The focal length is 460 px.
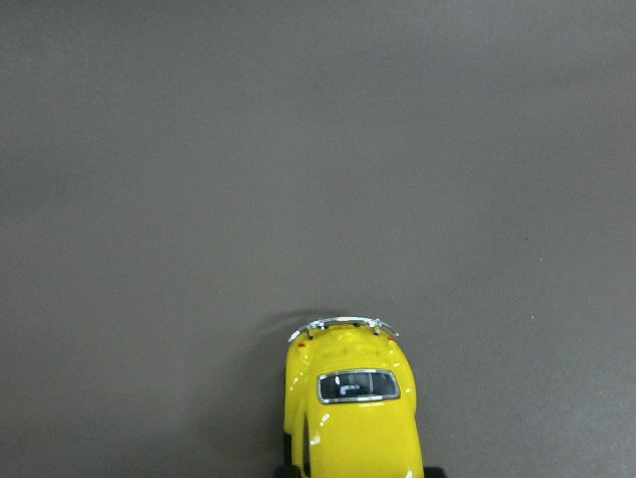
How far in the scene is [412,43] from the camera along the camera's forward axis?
0.231m

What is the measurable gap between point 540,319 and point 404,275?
2.45 inches

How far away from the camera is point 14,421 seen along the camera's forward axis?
17.2cm

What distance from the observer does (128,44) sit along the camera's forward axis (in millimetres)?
216

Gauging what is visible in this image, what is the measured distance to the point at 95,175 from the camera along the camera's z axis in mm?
198

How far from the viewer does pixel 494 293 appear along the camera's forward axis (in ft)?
0.661

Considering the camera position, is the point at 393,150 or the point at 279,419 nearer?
the point at 279,419

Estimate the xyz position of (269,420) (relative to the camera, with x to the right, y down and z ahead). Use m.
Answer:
(-0.018, 0.069, 0.178)

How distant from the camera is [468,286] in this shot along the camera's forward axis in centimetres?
20.1

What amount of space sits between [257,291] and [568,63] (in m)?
0.195

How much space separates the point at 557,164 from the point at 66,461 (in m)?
0.243

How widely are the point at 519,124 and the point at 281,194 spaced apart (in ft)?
0.399

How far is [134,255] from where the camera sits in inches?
7.51

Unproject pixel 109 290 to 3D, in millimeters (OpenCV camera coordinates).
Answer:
(-84, 21, 186)

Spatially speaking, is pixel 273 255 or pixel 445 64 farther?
pixel 445 64

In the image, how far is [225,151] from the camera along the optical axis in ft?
0.678

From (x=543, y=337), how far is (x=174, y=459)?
0.157 meters

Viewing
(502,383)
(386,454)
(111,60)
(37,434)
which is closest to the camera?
(386,454)

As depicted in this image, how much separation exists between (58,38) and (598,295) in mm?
272

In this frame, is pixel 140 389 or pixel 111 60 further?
pixel 111 60

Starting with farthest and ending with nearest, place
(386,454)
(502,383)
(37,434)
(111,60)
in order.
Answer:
(111,60), (502,383), (37,434), (386,454)

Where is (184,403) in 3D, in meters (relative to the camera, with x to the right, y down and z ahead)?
(-0.051, 0.063, 0.178)

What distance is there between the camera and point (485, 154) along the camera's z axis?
0.718ft
